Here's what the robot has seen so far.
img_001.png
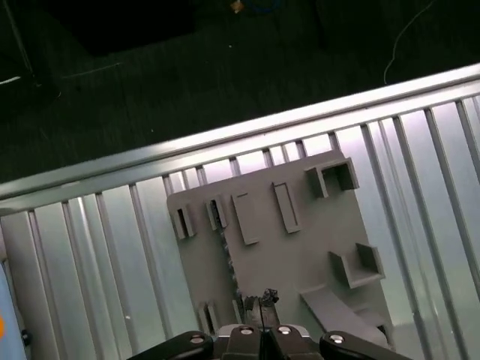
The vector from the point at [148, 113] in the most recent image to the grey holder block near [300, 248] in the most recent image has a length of 99.6 centimetres.
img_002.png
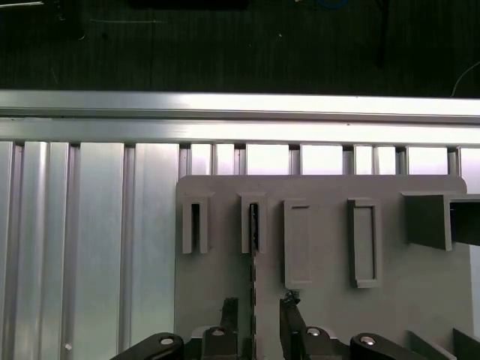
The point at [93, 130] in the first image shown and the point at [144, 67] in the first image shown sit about 32.0 centimetres from each other.
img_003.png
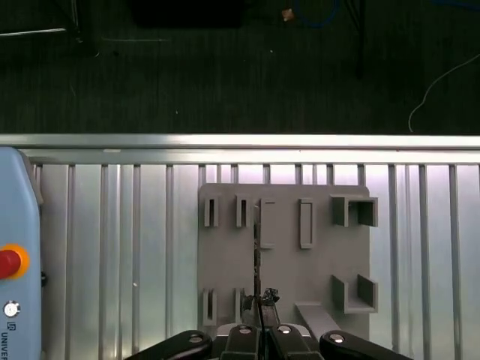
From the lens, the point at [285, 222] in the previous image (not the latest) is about 19.6 centimetres away.
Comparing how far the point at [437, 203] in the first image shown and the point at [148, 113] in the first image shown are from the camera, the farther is the point at [148, 113] in the first image shown.
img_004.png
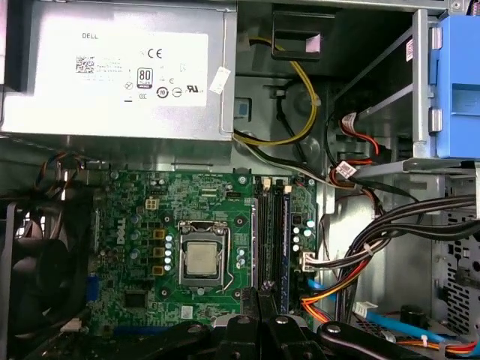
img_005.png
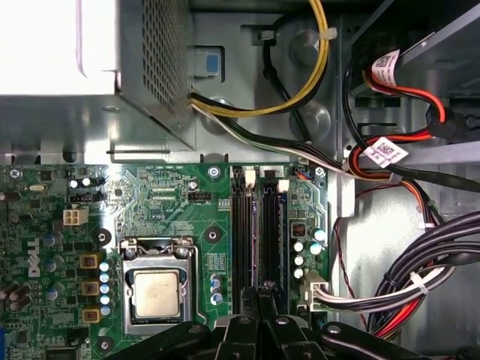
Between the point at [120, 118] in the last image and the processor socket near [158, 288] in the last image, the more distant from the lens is the processor socket near [158, 288] in the last image.
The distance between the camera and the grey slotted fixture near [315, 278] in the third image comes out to 35.5 centimetres.
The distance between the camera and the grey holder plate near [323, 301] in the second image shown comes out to 20.4 centimetres.
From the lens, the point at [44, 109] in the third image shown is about 116.8 centimetres away.
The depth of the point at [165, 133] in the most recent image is 12.1 centimetres.
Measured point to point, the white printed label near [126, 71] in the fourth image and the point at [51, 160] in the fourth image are 11.0 centimetres apart.
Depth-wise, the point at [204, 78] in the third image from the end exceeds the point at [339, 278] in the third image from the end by 83.5 centimetres.
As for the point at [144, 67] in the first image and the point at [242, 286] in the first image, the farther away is the point at [144, 67] in the first image.
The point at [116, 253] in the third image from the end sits 35.6 centimetres from the camera.
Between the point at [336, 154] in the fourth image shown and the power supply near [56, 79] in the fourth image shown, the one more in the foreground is the power supply near [56, 79] in the fourth image shown.
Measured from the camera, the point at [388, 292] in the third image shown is 36.5 centimetres away.
